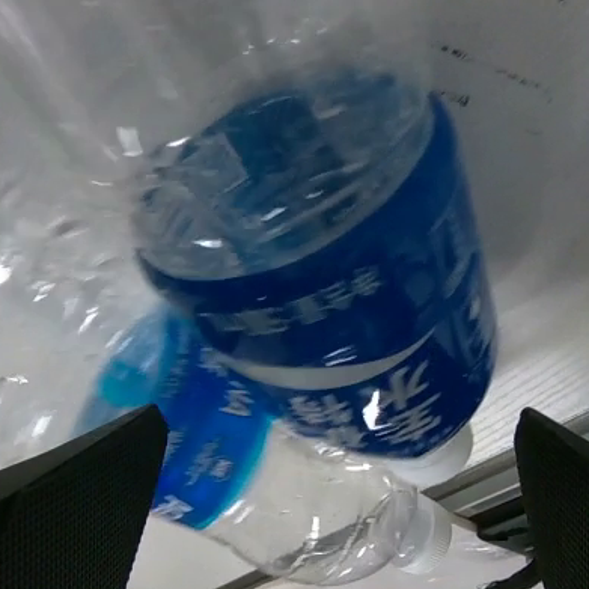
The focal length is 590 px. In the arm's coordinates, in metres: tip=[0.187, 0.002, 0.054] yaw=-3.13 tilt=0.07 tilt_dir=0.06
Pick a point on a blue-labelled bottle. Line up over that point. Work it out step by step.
Blue-labelled bottle: at (333, 299)
Spot straight below the gripper: (338, 418)
Error right in the picture ≈ 0.001 m
Error up in the picture ≈ 0.044 m
Picture right, in the arm's axes = (cos(yaw), sin(yaw)) = (cos(-3.13), sin(-3.13)) = (-1.000, -0.012)
Picture up, in the arm's axes = (-sin(yaw), cos(yaw)) = (0.012, -1.000)
Move = error right × picture right + error up × picture up = 0.001 × (-1.000, -0.012) + 0.044 × (0.012, -1.000) = (0.000, -0.044) m
Goal = tip + move = (0.187, 0.002) + (0.000, -0.044) = (0.187, -0.042) m
Length of the move = √(0.000² + (-0.044)²) = 0.044 m
Lined up already (within 0.02 m)? 0.044 ≥ 0.02, so no
